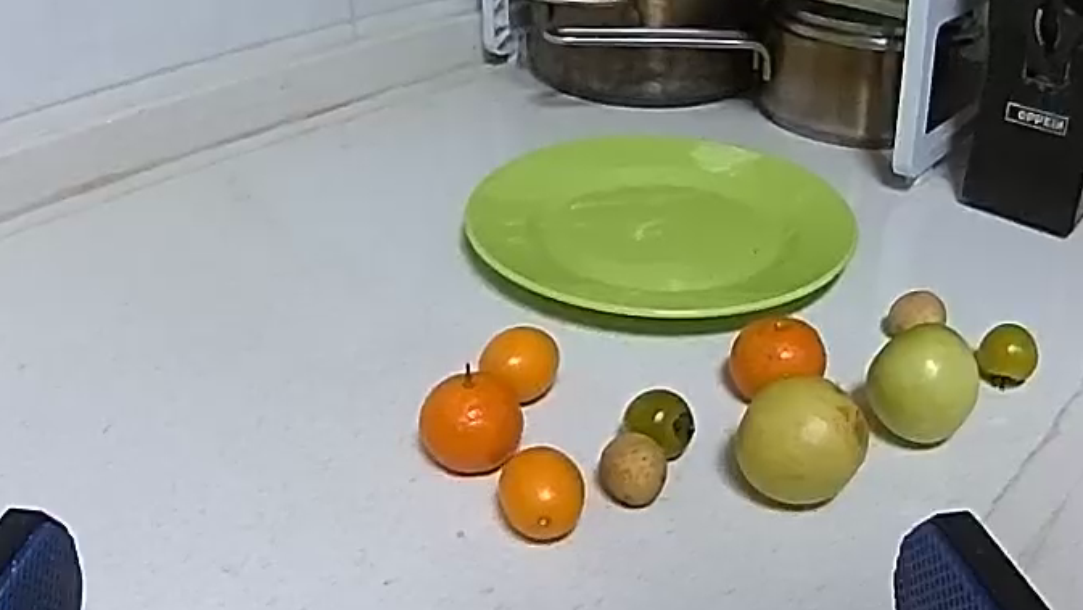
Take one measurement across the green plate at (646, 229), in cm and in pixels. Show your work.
True size ≈ 21.9 cm
Opposite edges: (464, 228), (855, 228)
Size in the image = 855 − 464 = 391 px
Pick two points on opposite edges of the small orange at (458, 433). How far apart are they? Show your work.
True size ≈ 4.1 cm
Opposite edges: (433, 459), (506, 386)
Size in the image = √((506 − 433)² + (459 − 386)²) = 103 px
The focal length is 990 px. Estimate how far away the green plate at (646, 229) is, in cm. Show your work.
Distance = focal length × true size ÷ size in the image = 990 × 21.9 ÷ 391 = 55.5 cm
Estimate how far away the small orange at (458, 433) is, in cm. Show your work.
Distance = focal length × true size ÷ size in the image = 990 × 4.1 ÷ 103 = 39.4 cm
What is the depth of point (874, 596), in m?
0.32
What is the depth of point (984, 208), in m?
0.58
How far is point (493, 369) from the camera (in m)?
0.42
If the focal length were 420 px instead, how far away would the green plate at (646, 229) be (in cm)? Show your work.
Distance = focal length × true size ÷ size in the image = 420 × 21.9 ÷ 391 = 23.5 cm
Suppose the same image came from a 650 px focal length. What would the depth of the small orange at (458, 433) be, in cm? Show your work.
Distance = focal length × true size ÷ size in the image = 650 × 4.1 ÷ 103 = 25.9 cm
